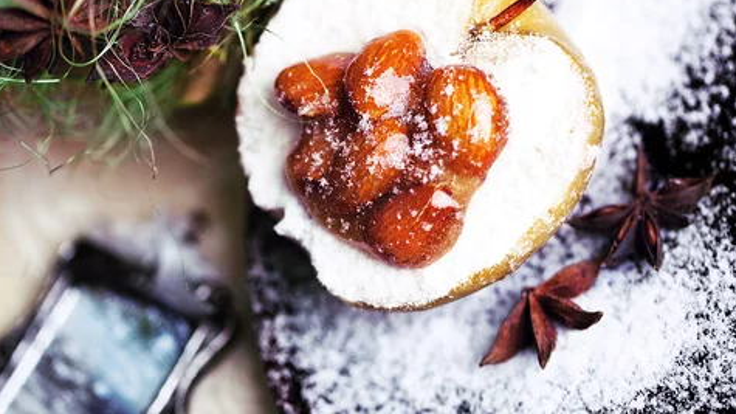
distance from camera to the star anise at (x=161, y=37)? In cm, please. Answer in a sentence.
The star anise at (x=161, y=37) has a depth from the camera of 26.3 cm.
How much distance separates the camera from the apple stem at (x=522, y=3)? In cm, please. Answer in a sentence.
Measured from the camera, the apple stem at (x=522, y=3) is 25.7 cm away.
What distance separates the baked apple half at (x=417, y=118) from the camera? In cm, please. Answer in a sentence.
The distance from the camera to the baked apple half at (x=417, y=118) is 25.8 cm.
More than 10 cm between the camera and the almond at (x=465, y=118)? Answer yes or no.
Yes
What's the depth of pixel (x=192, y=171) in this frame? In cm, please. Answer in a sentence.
Pixel (x=192, y=171) sits 31.6 cm from the camera.
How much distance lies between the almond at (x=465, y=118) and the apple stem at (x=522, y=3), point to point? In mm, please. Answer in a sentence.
As the crow flies, the almond at (x=465, y=118) to the apple stem at (x=522, y=3) is 25 mm.
